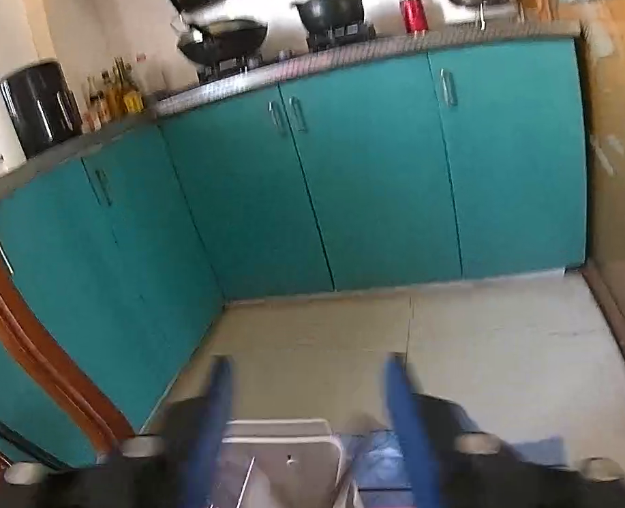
the spot at (505,163) distance to camera	1071 mm.
the spot at (514,412) distance from lens	838 mm.
estimated depth of the spot at (441,420)	91 mm.
farther object (the spot at (274,170) | the spot at (245,294))	The spot at (245,294).
depth reading for the spot at (414,189)	1174 mm.
the spot at (341,94) depth estimate	1086 mm.
